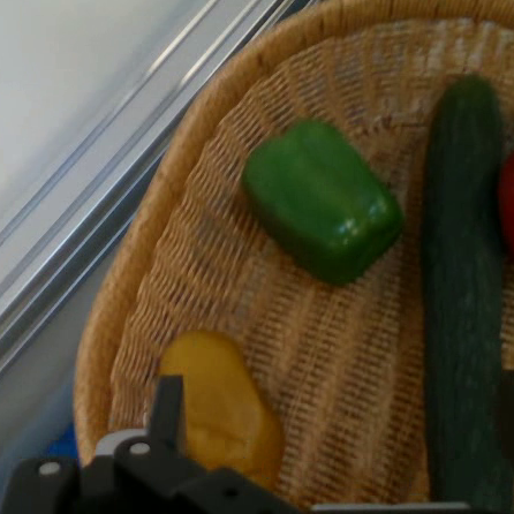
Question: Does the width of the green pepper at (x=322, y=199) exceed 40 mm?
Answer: yes

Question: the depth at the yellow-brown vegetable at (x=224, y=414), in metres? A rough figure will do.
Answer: 0.33 m or so.

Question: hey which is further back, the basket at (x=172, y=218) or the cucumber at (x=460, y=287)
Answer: Looks like the basket.

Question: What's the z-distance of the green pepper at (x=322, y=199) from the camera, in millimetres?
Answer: Approximately 361 mm.

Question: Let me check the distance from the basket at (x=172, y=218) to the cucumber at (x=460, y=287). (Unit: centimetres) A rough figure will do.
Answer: The distance is about 16 cm.

